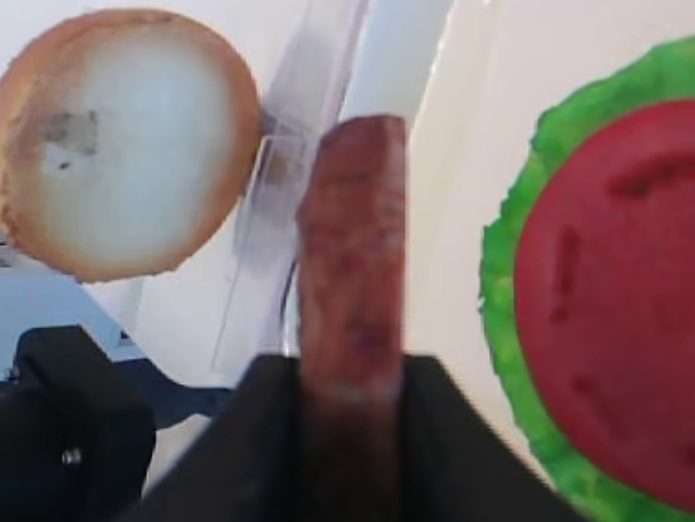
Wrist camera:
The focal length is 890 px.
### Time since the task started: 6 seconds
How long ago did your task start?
6 seconds ago

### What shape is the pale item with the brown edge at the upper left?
Roughly round

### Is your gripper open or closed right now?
My gripper is closed around a reddish-brown item.

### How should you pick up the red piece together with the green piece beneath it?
Support both from underneath, keeping them level

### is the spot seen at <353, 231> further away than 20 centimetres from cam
no

